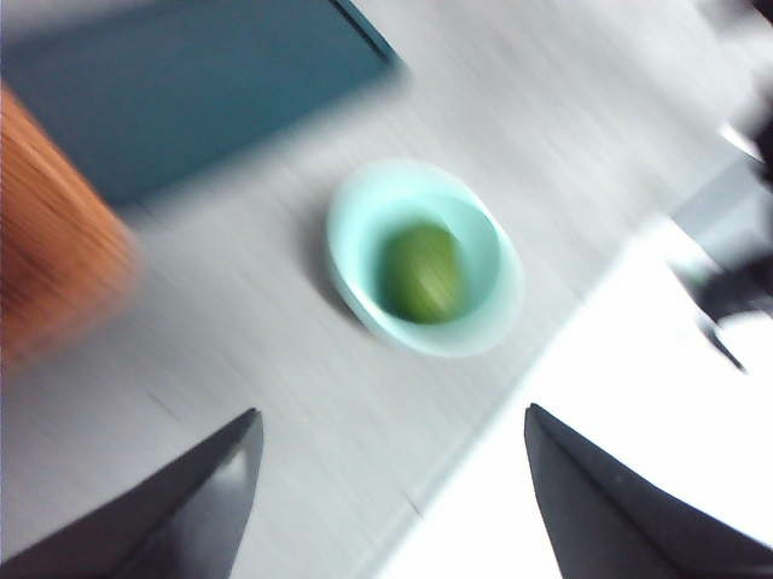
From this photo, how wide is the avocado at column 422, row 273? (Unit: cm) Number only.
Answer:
5.6
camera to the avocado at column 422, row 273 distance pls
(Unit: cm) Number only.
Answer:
34.3
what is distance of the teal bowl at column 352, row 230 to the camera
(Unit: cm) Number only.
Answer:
36.4
